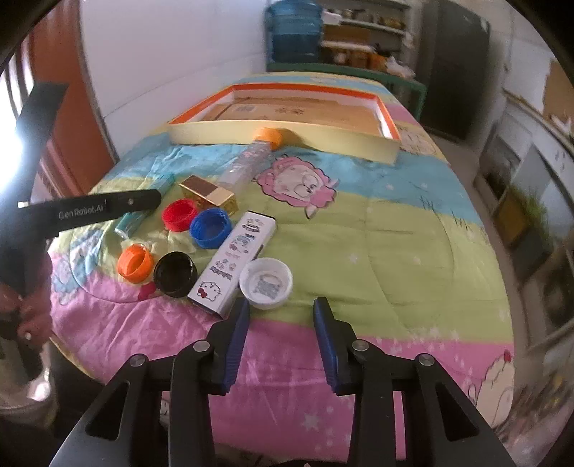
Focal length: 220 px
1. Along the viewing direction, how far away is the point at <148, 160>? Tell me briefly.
I'd say 0.25 metres.
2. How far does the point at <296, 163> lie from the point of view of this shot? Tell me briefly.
I'd say 0.22 metres.
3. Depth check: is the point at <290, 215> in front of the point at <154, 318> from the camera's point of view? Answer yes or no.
No
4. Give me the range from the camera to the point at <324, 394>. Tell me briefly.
Around 0.10 metres.
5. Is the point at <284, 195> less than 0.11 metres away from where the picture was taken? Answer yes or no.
No
